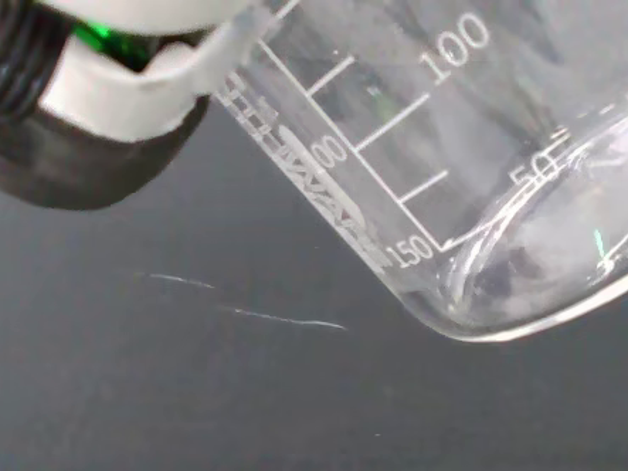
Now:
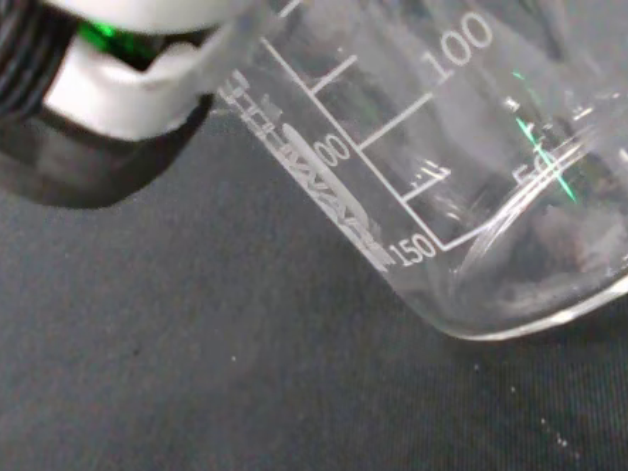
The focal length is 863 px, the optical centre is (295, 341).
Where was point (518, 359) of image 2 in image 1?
out of view
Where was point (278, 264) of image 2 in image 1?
[316, 413]
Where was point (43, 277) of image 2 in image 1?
[156, 392]
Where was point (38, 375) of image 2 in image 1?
[164, 449]
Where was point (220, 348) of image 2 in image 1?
[284, 451]
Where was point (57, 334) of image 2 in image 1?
[173, 427]
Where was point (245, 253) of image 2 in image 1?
[295, 403]
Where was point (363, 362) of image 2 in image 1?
[366, 469]
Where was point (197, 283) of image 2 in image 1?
[266, 414]
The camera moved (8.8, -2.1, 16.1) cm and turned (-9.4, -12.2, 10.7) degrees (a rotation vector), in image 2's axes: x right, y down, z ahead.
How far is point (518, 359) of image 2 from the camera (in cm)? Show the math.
Match in image 1: out of view, so can't triangulate
Depth by eye ≈ 14.3 cm
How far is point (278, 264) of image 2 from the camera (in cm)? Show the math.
Match in image 1: (316, 413)
Lens distortion: small
Without the rotation = (316, 413) rotated by (9.4, 12.2, -10.7) degrees = (503, 249)
Disparity in x = 503 − 278 = 225 px
Pixels from centre = 503 − 295 = 208 px
Depth = (focal length × move right − pixels from centre × move ahead) ÷ disparity = (863 × 8.8 − 208 × 16.1) ÷ 225 = (7594.4 − 3348.8) ÷ 225 = 4245.6 ÷ 225 = 18.9 cm
